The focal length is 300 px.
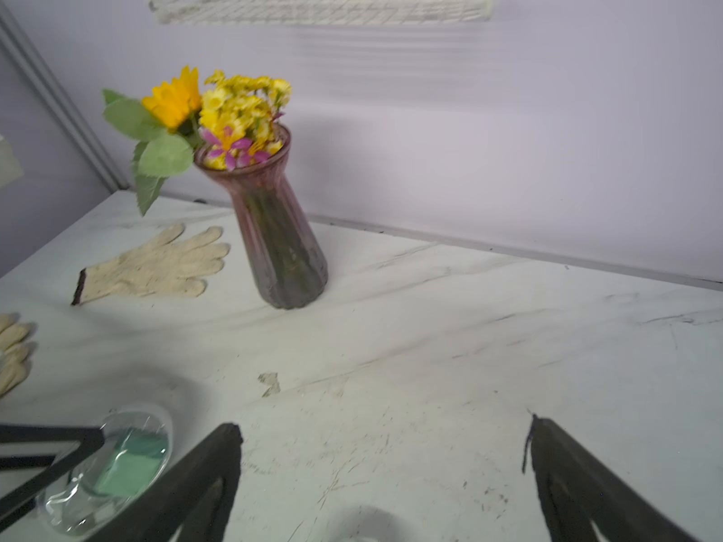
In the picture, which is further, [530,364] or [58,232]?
[58,232]

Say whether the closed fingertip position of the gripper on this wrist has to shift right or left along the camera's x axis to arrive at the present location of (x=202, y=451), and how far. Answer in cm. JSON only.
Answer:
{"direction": "left", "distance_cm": 4.9}

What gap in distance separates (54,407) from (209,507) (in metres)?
0.452

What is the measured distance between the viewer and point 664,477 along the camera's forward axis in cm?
27.9

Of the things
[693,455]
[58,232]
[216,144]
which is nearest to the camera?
[216,144]

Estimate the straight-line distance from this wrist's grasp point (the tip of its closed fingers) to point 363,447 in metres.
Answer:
0.261

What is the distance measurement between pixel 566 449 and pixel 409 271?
399 millimetres

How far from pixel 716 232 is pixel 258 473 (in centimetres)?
63.5

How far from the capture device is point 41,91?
573 millimetres

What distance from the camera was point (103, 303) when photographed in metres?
0.488

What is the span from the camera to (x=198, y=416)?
36.5cm

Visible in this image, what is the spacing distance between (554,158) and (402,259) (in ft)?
0.812

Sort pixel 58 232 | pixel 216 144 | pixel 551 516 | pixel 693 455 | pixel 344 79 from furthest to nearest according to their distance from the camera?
pixel 58 232
pixel 344 79
pixel 693 455
pixel 216 144
pixel 551 516

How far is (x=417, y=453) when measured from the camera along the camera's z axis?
317mm

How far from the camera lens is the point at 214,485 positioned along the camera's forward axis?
0.285 feet

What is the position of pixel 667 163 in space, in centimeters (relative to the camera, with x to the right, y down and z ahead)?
(37.5, -12.3, 34.4)

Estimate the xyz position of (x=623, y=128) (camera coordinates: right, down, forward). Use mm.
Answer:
(313, -158, 338)

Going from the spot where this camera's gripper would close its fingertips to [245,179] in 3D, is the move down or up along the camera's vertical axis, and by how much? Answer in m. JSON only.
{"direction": "up", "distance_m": 0.130}

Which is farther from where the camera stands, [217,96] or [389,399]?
[389,399]

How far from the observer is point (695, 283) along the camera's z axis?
0.411 m

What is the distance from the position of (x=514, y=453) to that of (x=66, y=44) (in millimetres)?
847

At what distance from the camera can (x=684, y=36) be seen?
0.270m

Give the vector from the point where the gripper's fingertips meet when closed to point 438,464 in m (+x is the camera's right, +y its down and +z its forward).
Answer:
(0.072, 0.134, 0.212)

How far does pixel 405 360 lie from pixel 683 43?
42.2cm

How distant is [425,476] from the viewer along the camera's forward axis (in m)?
0.303

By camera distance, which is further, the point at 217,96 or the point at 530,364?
the point at 530,364

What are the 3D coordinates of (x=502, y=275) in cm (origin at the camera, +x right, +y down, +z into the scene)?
(21.6, 0.6, 45.0)
